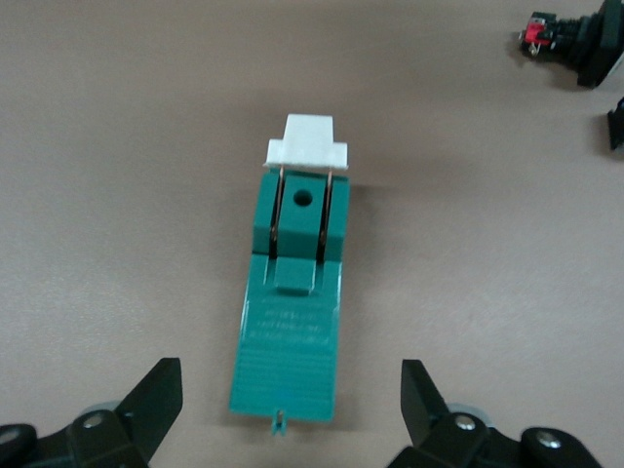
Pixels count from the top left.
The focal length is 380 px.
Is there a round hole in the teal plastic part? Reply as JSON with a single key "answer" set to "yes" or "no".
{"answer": "yes"}
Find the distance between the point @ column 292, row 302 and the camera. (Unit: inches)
6.5
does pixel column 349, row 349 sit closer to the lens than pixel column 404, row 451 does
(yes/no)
No
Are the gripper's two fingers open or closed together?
Open, spread apart
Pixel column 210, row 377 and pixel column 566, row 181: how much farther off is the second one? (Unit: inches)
2.1
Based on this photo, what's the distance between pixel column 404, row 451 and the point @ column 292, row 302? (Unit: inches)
3.5
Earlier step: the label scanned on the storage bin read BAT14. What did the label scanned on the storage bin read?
The label on the storage bin read BAT14.
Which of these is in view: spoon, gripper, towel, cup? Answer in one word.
Gripper
